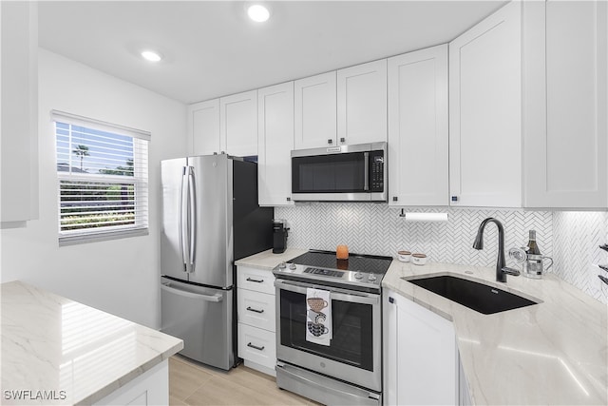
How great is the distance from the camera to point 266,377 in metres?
2.12

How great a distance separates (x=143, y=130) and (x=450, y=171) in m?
2.70

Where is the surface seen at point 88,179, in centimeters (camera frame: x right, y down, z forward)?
(-176, -19, 211)

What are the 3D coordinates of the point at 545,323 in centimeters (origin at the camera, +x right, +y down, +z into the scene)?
(99, 49, 105)

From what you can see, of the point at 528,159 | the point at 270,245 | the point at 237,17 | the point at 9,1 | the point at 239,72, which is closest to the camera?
the point at 9,1

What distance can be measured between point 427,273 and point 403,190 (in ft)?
2.00

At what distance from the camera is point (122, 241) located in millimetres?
2318

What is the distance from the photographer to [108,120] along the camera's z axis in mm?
2219

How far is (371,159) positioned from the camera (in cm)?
193

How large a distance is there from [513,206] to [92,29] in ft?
8.85

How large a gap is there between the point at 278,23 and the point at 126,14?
0.88 m

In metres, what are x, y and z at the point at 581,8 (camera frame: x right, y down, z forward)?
(0.98, -0.69, 0.91)

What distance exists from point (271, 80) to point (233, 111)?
0.55 metres

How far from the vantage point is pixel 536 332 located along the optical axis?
0.99 meters

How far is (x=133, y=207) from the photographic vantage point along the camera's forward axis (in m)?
2.47

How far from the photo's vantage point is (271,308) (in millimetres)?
2080

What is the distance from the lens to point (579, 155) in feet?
3.10

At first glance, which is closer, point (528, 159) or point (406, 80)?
point (528, 159)

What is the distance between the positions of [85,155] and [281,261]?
1.82m

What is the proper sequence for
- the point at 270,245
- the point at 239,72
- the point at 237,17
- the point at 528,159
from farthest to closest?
the point at 270,245, the point at 239,72, the point at 237,17, the point at 528,159

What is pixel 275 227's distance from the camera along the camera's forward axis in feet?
8.56

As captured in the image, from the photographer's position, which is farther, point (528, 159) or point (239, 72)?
point (239, 72)

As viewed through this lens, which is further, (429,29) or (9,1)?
(429,29)
